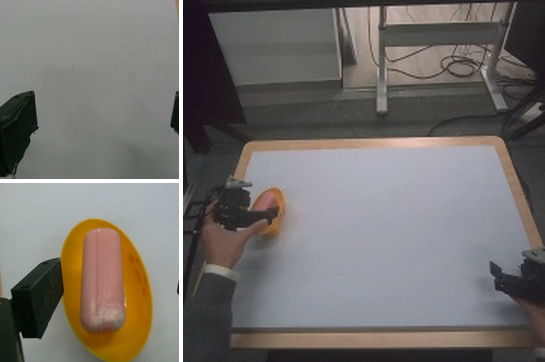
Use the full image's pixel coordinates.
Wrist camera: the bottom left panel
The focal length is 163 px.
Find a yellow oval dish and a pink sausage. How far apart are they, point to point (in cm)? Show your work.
Yellow oval dish: pixel (139, 306), depth ≈ 13.9 cm
Pink sausage: pixel (101, 280), depth ≈ 11.5 cm
Offset in the image plane ≈ 3.9 cm
Depth offset = 13.9 − 11.5 = 2.4 cm
Total distance = √(offset in the image plane² + depth offset²) = √(3.9² + 2.4²) = 4.6 cm
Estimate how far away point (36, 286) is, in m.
0.074
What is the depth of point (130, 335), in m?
0.127
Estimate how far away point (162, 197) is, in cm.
25.5
